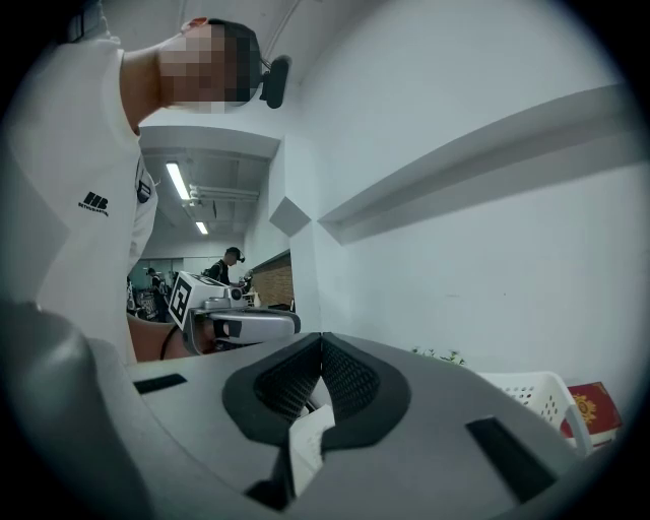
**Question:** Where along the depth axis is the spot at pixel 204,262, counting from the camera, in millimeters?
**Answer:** Somewhere near 4162mm.

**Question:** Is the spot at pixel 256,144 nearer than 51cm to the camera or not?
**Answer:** No.

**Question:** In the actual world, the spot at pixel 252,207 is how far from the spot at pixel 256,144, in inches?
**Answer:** The distance is about 110.6in.

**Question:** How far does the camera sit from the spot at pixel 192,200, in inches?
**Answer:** Roughly 93.2in from the viewpoint.

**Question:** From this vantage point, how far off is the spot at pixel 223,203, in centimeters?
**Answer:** It's roughly 325.4cm from the lens.

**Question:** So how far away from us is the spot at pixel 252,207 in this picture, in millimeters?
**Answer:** 3412mm from the camera.

